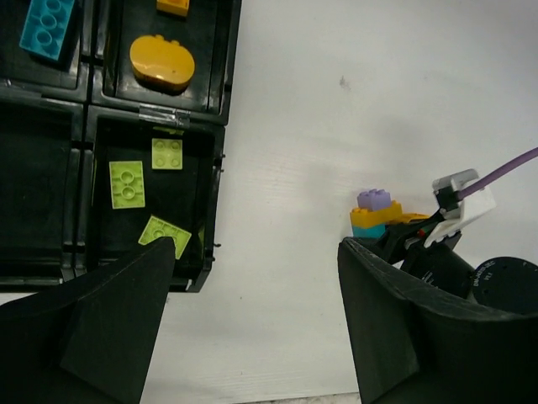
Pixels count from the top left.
1. Relative to the teal brick near (47, 25), is the camera's pointing error a rightward one?
Yes
2. Suppose I mirror this picture across its vertical axis. Would the teal brick near (47, 25) then appear on the right or left?
Right
